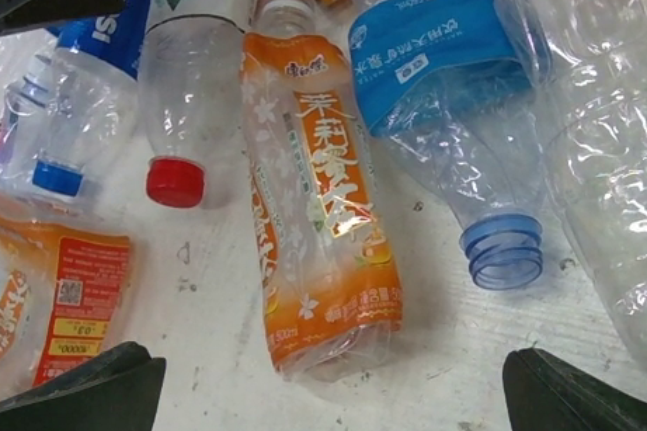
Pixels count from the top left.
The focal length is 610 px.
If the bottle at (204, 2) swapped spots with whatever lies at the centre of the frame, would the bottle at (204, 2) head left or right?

right

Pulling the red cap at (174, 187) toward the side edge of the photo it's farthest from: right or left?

right

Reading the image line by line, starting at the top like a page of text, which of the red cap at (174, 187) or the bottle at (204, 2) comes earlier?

the bottle

